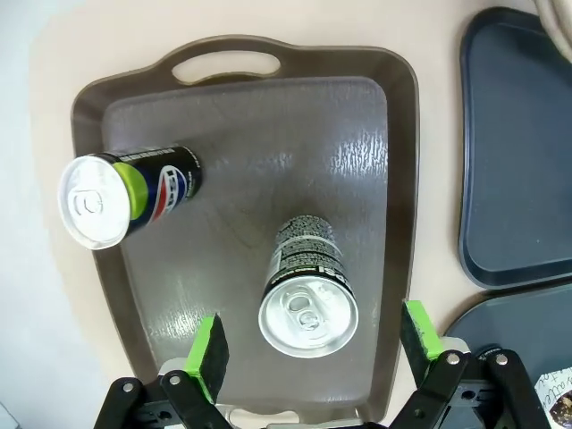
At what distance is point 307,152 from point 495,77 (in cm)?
18.0

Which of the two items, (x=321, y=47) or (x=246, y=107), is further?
(x=246, y=107)

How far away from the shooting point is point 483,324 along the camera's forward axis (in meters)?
0.292

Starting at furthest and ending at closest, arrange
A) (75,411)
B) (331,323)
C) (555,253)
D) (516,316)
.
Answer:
(75,411)
(516,316)
(555,253)
(331,323)

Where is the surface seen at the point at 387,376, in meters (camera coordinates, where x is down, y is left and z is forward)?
(0.165, -0.107, 0.302)

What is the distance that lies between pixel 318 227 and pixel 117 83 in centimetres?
20.3

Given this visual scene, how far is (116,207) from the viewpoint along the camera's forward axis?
0.150 metres

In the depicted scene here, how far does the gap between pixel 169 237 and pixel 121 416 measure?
0.729ft

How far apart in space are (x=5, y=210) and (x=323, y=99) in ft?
1.297

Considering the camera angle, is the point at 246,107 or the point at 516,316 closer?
the point at 246,107

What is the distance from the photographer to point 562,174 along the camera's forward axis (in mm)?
236

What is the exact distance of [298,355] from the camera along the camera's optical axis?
0.168 meters

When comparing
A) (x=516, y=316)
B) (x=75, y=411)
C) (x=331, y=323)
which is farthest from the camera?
(x=75, y=411)

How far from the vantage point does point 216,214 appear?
10.74 inches

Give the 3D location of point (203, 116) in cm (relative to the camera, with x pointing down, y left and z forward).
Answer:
(-8.3, 6.6, 24.8)

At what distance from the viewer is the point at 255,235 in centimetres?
27.6

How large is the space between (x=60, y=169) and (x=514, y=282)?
19.00 inches

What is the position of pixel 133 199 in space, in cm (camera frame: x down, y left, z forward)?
(-1.0, 7.8, 15.3)

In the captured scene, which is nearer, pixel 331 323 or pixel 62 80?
pixel 331 323

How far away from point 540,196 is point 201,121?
1.050 ft

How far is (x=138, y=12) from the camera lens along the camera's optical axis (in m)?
0.225

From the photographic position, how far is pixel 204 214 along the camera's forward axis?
274 millimetres

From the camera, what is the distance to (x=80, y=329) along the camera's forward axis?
342 mm
